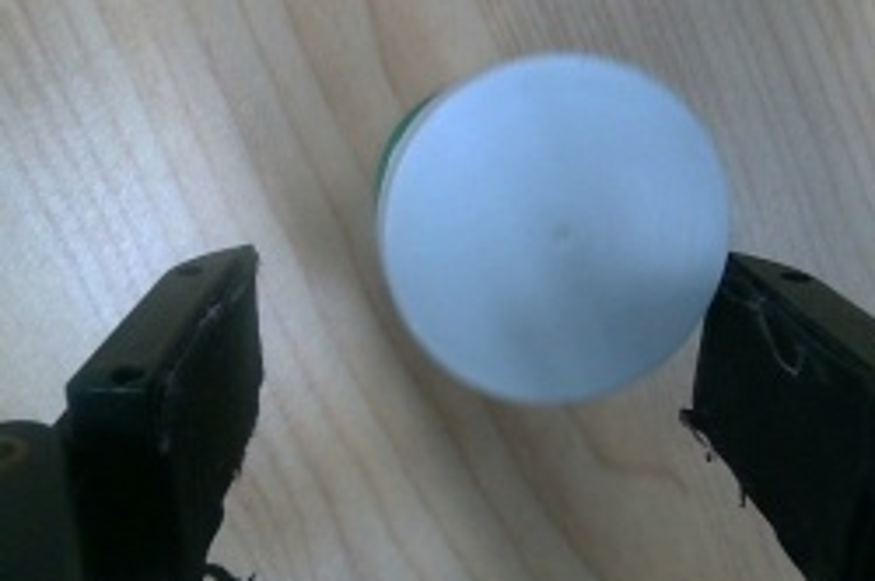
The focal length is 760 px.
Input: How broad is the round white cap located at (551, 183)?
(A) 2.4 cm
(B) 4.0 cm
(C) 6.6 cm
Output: B
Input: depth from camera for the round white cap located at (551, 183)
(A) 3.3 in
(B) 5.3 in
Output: A
